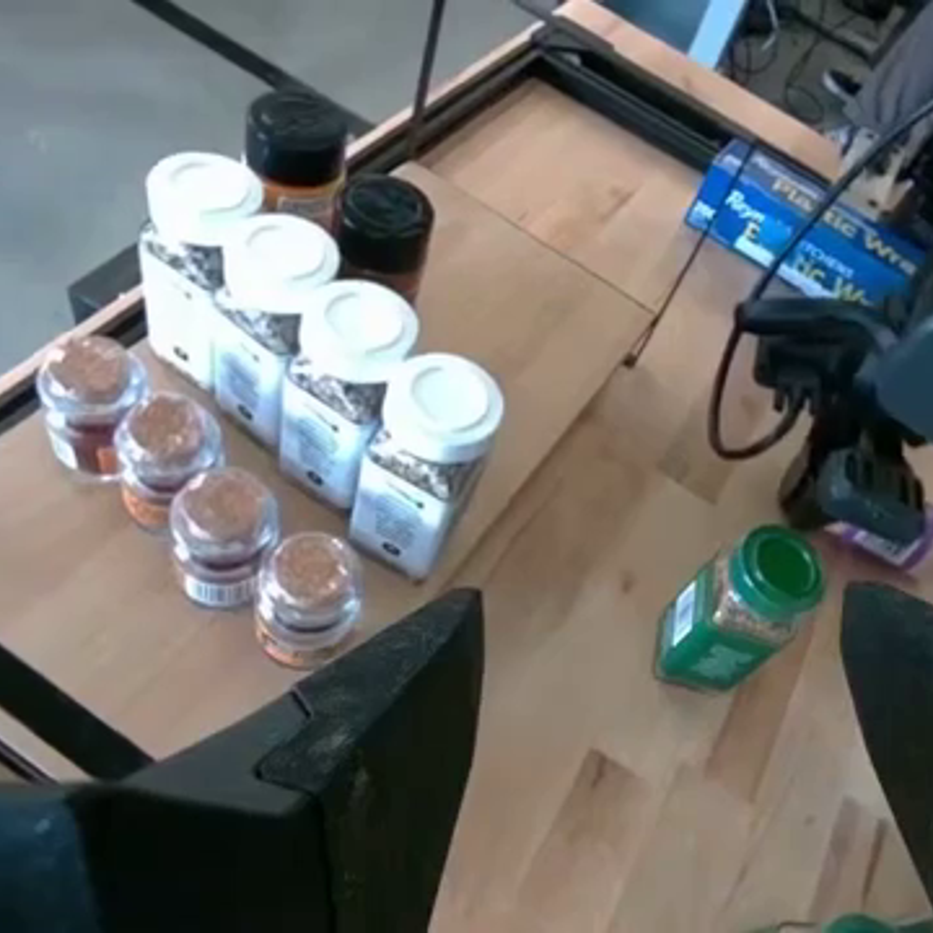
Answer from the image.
To avoid the white-labelled jar at column 281, row 260, the gripper should sidestep right.
The green-lidded jar at column 737, row 612 is, relative to the gripper in this image, on the right.
From the camera's view, the hand is located, with respect to the white-topped jar at column 356, row 320, on the right.
The way the green-lidded jar at column 737, row 612 must go, vertically in the frame, to land at the white-topped jar at column 356, row 320 is up.
The answer for where the white-labelled jar at column 281, row 260 is vertically in the image relative to the green-lidded jar at column 737, row 612 is up.
